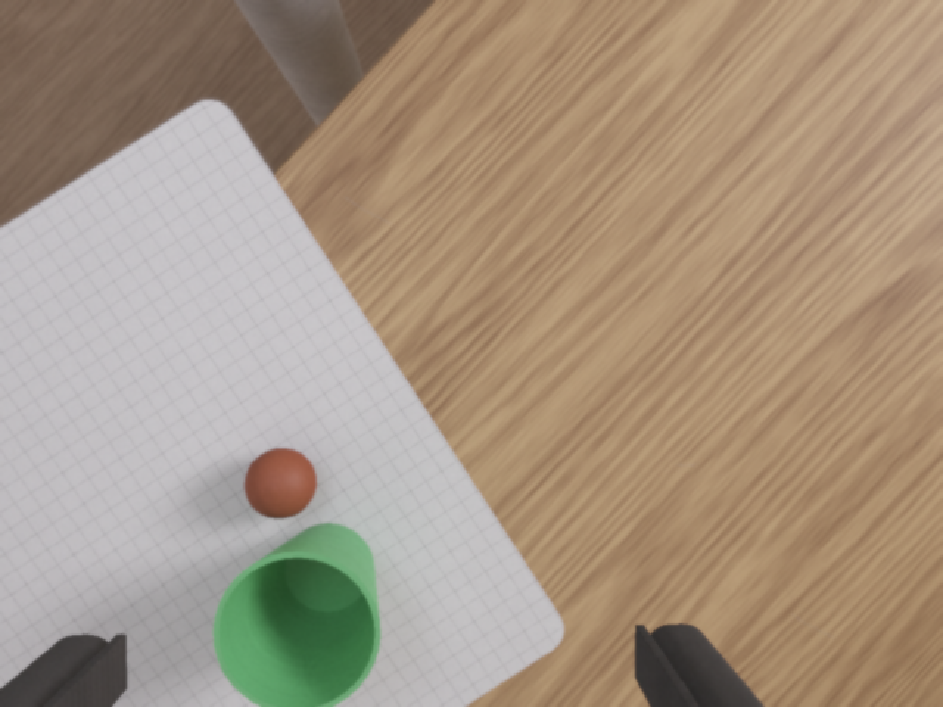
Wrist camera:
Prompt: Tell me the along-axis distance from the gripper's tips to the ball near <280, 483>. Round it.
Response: 28 cm.

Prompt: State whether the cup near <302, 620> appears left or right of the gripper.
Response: Left.

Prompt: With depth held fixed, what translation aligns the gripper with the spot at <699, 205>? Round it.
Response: 18 cm to the right, then 14 cm up.

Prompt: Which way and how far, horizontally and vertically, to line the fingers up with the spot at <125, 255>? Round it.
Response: 18 cm to the left, then 10 cm up.

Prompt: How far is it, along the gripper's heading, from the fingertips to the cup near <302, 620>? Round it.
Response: 30 cm.

